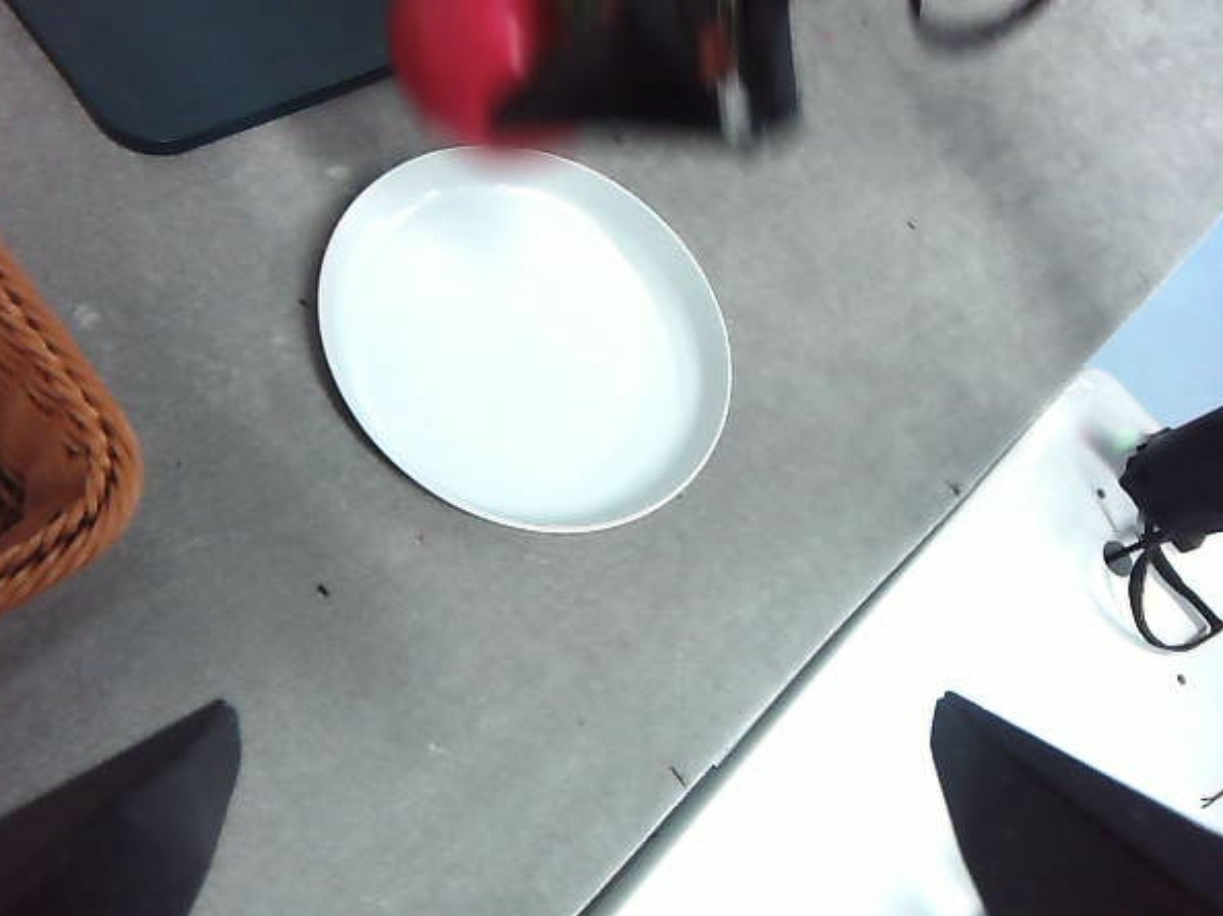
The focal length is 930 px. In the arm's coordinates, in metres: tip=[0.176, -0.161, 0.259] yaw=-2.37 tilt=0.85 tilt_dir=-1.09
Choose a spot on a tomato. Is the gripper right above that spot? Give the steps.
Tomato: at (454, 52)
Spot straight below the gripper: (383, 864)
Error right in the picture ~ -0.015 m, after correcting for the viewing angle (in raw pixels, the point is right of the landing spot)
Error up in the picture ~ 0.218 m
Picture right, in the arm's axes = (cos(yaw), sin(yaw)) = (cos(-2.37), sin(-2.37)) = (-0.717, -0.697)
Picture up, in the arm's axes = (-sin(yaw), cos(yaw)) = (0.697, -0.717)
Move = error right * picture right + error up * picture up = -0.015 * (-0.717, -0.697) + 0.218 * (0.697, -0.717) = (0.163, -0.146) m
Target = tip + move = (0.176, -0.161) + (0.163, -0.146) = (0.339, -0.307) m
Distance to move = sqrt(0.163**2 + (-0.146)**2) = 0.219 m
Lined up (within 0.02 m)? 0.219 >= 0.02, so no
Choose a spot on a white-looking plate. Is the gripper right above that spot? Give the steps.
White-looking plate: at (522, 341)
Spot straight below the gripper: (383, 864)
Error right in the picture ~ 0.041 m
Error up in the picture ~ 0.218 m
Picture right, in the arm's axes = (cos(yaw), sin(yaw)) = (cos(-2.37), sin(-2.37)) = (-0.717, -0.697)
Picture up, in the arm's axes = (-sin(yaw), cos(yaw)) = (0.697, -0.717)
Move = error right * picture right + error up * picture up = 0.041 * (-0.717, -0.697) + 0.218 * (0.697, -0.717) = (0.123, -0.185) m
Target = tip + move = (0.176, -0.161) + (0.123, -0.185) = (0.299, -0.346) m
Distance to move = sqrt(0.123**2 + (-0.185)**2) = 0.222 m
Lined up (within 0.02 m)? 0.222 >= 0.02, so no
